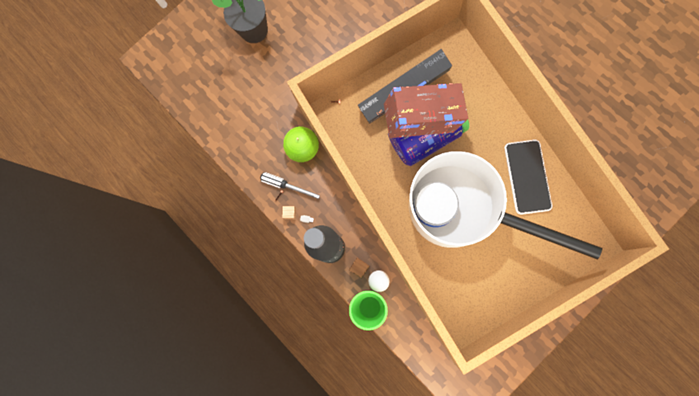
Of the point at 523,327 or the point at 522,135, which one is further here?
the point at 522,135

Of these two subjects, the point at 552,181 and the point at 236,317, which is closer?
the point at 552,181

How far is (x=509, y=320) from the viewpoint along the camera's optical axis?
919 mm

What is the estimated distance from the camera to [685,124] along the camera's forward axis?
962 mm

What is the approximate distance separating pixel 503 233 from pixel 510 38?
36.6 cm

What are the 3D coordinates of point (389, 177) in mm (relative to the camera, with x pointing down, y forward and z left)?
(-41, 983, -81)

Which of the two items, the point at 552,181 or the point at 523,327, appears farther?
the point at 552,181

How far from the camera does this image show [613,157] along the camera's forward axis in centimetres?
96.1

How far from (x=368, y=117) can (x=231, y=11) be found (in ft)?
1.163

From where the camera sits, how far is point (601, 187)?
87.4 centimetres

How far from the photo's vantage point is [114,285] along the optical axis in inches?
40.08

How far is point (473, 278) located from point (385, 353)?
0.860m

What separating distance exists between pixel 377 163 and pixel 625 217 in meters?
0.458

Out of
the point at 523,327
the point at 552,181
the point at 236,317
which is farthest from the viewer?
the point at 236,317

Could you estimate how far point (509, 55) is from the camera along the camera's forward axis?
0.918 metres

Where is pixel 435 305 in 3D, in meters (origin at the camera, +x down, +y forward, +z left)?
(0.206, 0.934, -0.165)

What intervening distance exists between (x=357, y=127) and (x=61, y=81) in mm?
1549

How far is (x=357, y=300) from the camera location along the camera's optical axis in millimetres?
890

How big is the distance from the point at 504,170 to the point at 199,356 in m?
0.767

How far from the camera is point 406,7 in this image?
1045mm

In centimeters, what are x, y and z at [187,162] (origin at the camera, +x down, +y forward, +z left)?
(-13.7, 186.7, 62.0)

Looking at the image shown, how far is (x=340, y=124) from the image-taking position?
1.009 meters

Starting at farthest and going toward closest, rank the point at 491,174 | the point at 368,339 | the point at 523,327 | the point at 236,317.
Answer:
1. the point at 368,339
2. the point at 236,317
3. the point at 491,174
4. the point at 523,327
